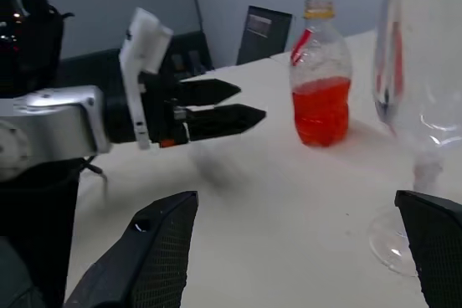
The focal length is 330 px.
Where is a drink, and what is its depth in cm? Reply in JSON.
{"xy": [320, 100], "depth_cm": 34.8}
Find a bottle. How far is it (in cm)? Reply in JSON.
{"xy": [320, 60], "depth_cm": 32.7}
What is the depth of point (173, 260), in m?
0.080
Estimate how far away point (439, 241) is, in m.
0.080
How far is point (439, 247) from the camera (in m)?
0.080
